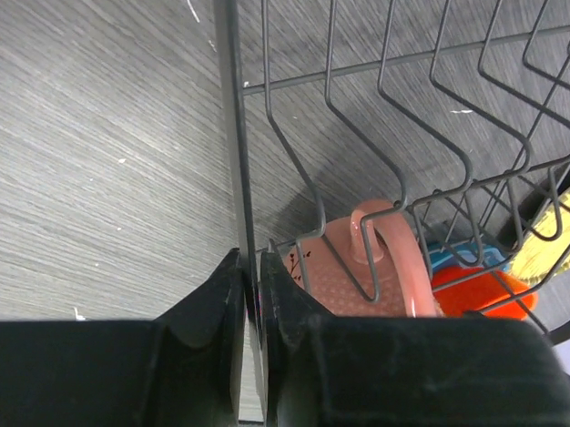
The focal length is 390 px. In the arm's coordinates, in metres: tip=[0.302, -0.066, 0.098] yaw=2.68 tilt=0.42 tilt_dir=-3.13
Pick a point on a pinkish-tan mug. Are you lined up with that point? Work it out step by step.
Pinkish-tan mug: pixel (406, 299)
Going straight down, the gripper lands at: (192, 151)
Error right in the picture: about 0.071 m
Error up in the picture: about -0.040 m
Picture right, in the arm's axes = (cos(yaw), sin(yaw)) = (cos(2.68), sin(2.68)) = (-0.895, 0.445)
Picture up, in the arm's axes = (-sin(yaw), cos(yaw)) = (-0.445, -0.895)
Move = error right * picture right + error up * picture up = 0.071 * (-0.895, 0.445) + (-0.040) * (-0.445, -0.895) = (-0.046, 0.067) m
Target = tip + move = (0.302, -0.066) + (-0.046, 0.067) = (0.256, 0.001) m
Length of the move = sqrt((-0.046)^2 + 0.067^2) = 0.081 m
Lined up (within 0.02 m)? 0.081 >= 0.02, so no
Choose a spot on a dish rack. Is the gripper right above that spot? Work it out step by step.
Dish rack: pixel (446, 217)
Going straight down, the gripper lands at: (192, 151)
Error right in the picture: about 0.210 m
Error up in the picture: about -0.107 m
Picture right, in the arm's axes = (cos(yaw), sin(yaw)) = (cos(2.68), sin(2.68)) = (-0.895, 0.445)
Picture up, in the arm's axes = (-sin(yaw), cos(yaw)) = (-0.445, -0.895)
Move = error right * picture right + error up * picture up = 0.210 * (-0.895, 0.445) + (-0.107) * (-0.445, -0.895) = (-0.140, 0.189) m
Target = tip + move = (0.302, -0.066) + (-0.140, 0.189) = (0.162, 0.123) m
Length of the move = sqrt((-0.140)^2 + 0.189^2) = 0.235 m
Lined up (within 0.02 m)? 0.235 >= 0.02, so no
